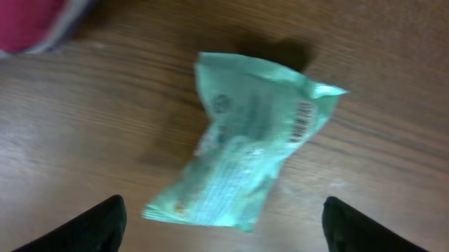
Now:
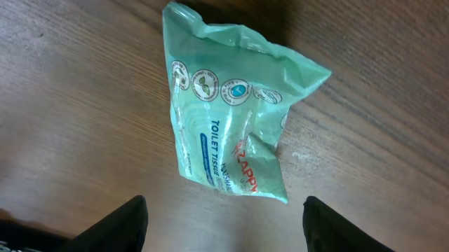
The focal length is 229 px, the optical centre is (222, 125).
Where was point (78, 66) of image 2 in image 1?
[130, 152]
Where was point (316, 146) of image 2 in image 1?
[349, 172]
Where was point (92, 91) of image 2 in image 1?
[143, 171]
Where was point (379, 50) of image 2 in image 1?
[374, 82]
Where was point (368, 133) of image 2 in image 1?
[389, 149]
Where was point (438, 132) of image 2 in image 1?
[446, 134]
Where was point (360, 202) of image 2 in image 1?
[407, 218]
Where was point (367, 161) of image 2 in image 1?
[397, 175]
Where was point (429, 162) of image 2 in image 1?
out of view
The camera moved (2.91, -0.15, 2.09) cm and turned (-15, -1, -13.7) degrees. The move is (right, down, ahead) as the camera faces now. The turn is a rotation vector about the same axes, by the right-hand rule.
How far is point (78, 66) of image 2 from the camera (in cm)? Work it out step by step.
In image 1: (130, 152)
Lens distortion: small
Corrected for the turn = (130, 152) rotated by (15, 1, 13.7) degrees = (137, 70)
Disparity in x = 137 - 78 = 59 px
Pixels from centre = 137 - 222 = -85 px
Depth = (focal length * move right - pixels from centre * move ahead) / disparity = (229 * 2.91 - (-85) * 2.09) / 59 = (666.39 - (-177.65)) / 59 = 844.04 / 59 = 14.3 cm
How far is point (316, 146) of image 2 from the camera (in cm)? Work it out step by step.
In image 1: (349, 172)
Lens distortion: small
Corrected for the turn = (349, 172) rotated by (15, 1, 13.7) degrees = (342, 140)
Disparity in x = 342 - 316 = 26 px
Pixels from centre = 342 - 222 = 120 px
Depth = (focal length * move right - pixels from centre * move ahead) / disparity = (229 * 2.91 - 120 * 2.09) / 26 = (666.39 - 250.8) / 26 = 415.59 / 26 = 16.0 cm
